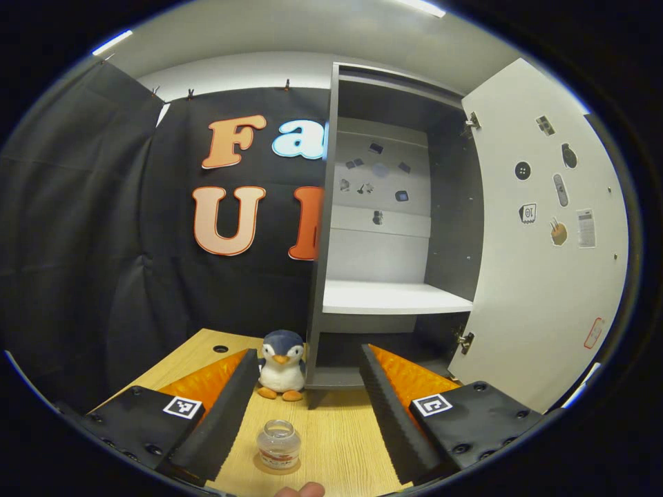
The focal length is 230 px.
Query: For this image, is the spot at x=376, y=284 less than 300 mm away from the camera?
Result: no
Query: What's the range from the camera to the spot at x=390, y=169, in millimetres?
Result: 670
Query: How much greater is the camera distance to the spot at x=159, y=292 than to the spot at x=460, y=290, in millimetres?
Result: 262
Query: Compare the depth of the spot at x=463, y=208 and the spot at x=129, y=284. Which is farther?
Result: spot at x=129, y=284
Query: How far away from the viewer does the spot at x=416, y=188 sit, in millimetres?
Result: 676
